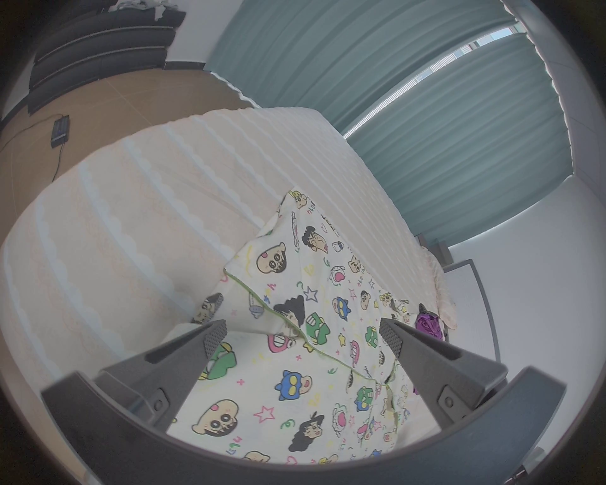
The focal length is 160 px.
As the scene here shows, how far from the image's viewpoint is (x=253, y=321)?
0.177 meters

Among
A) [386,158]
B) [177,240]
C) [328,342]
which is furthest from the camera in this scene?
[386,158]

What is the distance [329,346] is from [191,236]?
0.800 ft

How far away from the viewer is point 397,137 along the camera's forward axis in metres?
1.106

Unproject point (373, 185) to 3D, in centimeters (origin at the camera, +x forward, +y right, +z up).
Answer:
(94.3, 44.7, 35.7)

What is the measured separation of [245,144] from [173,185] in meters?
0.194

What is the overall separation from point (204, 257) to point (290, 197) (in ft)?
0.632

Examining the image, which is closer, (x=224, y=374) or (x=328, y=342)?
(x=224, y=374)

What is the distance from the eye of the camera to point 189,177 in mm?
198

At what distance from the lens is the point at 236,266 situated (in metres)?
0.191

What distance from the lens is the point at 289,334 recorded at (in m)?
0.194

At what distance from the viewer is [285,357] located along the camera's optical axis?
178 millimetres

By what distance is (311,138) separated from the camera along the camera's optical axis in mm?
580

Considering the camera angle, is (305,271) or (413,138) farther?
(413,138)

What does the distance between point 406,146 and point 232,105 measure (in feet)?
5.136

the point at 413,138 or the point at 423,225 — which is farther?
the point at 423,225

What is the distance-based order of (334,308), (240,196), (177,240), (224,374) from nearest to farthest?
1. (224,374)
2. (177,240)
3. (240,196)
4. (334,308)

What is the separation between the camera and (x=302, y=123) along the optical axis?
604mm

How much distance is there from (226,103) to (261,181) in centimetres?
149.0

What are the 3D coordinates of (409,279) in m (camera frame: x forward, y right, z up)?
(0.690, 0.513, -0.176)

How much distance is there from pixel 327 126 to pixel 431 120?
929mm

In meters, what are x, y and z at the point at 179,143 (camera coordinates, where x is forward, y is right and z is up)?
(0.202, -0.200, 0.161)

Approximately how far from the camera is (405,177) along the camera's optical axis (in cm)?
132.9
